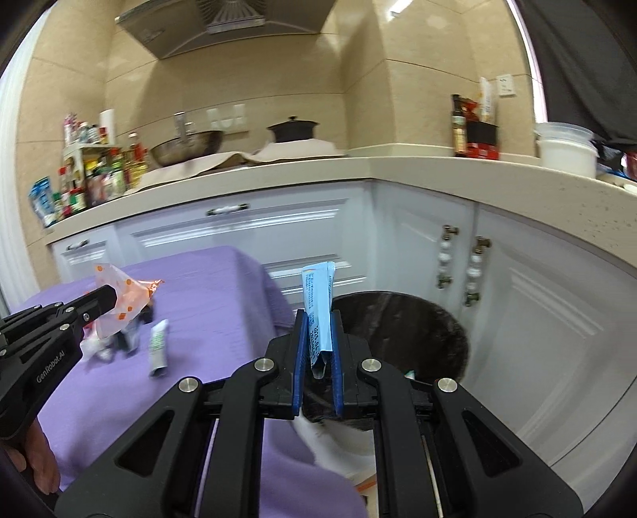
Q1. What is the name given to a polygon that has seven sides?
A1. A heptagon

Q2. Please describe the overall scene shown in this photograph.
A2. The photograph shows a kitchen with white cabinets, a pale curved countertop and beige tiled walls, with cookware and assorted bottles along the counter. In the foreground, a black gripper holds a slim light blue packet near a lined bin. To the left, a surface covered with a purple cloth holds several small items.

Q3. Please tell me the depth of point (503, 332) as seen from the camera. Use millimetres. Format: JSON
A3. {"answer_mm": 283}

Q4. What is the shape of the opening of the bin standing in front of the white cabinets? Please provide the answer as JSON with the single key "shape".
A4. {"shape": "round"}

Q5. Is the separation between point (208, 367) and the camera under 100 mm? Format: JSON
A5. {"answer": false}

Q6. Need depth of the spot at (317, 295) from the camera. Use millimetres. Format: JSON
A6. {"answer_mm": 131}

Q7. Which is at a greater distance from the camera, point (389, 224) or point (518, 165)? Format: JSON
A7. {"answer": "point (389, 224)"}

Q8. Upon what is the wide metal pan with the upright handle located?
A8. The pan is on the countertop.

